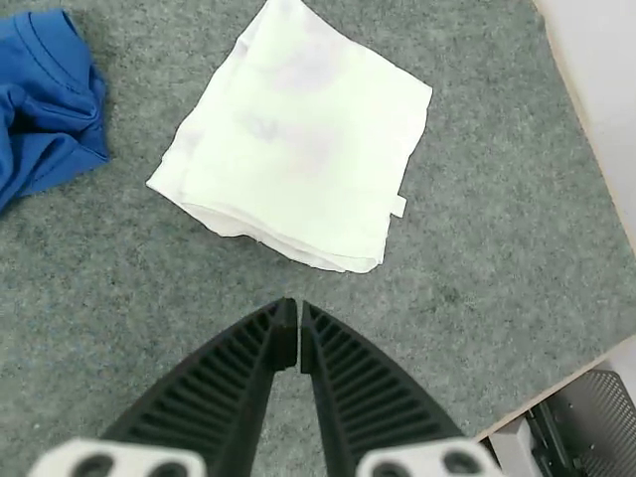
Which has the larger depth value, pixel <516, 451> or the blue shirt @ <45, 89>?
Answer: Pixel <516, 451>.
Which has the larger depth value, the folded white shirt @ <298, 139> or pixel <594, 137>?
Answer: Pixel <594, 137>.
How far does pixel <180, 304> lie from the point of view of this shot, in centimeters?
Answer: 28.3 centimeters.
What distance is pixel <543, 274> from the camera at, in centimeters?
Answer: 37.4 centimeters.
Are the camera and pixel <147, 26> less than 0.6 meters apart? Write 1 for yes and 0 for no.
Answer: 1
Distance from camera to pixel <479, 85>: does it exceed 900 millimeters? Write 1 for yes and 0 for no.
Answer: 0
